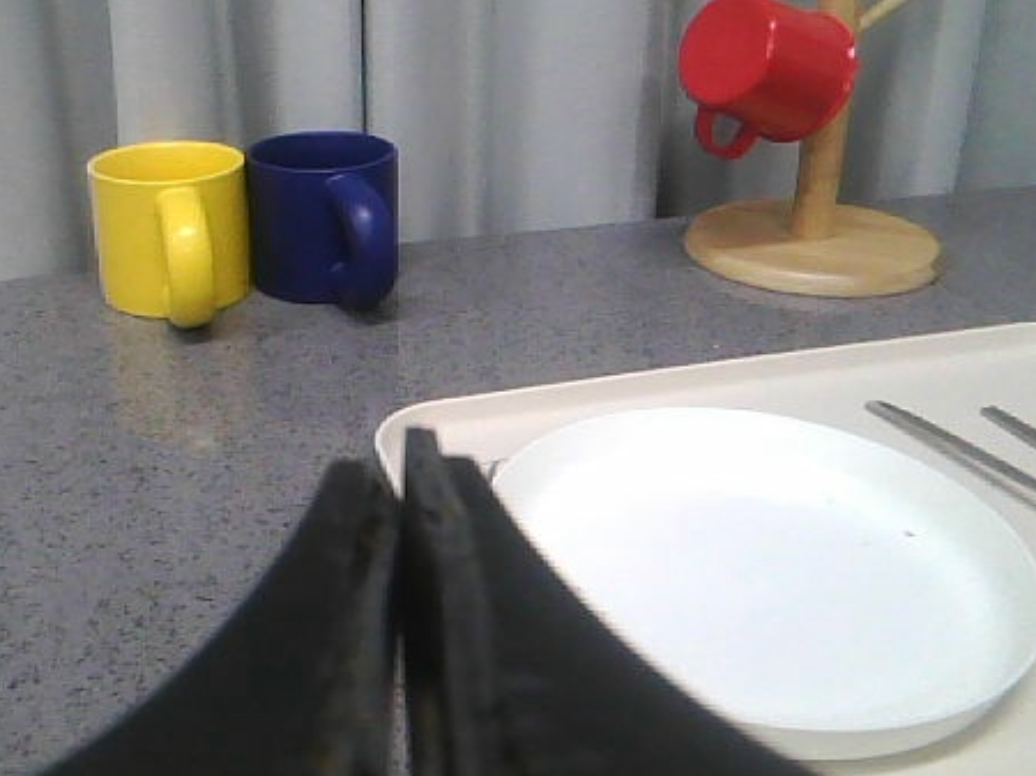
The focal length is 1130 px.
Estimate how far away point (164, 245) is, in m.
0.585
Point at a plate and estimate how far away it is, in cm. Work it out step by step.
Position in the image: (816, 581)
Edge pixels: (568, 426), (998, 700)
Size in pixels = sqrt((998 - 568)^2 + (700 - 426)^2) = 510 px
Real size ≈ 18.1 cm
Depth = focal length * real size / size in pixels = 1130 * 18.1 / 510 = 40.1 cm
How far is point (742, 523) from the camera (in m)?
0.435
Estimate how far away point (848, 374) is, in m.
0.548
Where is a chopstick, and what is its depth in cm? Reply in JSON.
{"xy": [1000, 470], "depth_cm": 46.7}
